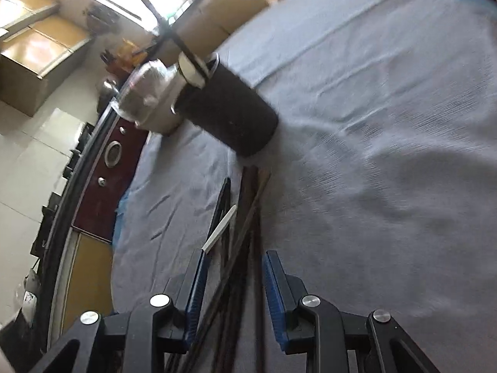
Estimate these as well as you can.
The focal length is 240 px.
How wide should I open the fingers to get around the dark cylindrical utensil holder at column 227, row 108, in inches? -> 2.7 inches
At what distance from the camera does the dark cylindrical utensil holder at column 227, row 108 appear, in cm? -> 23.1 centimeters
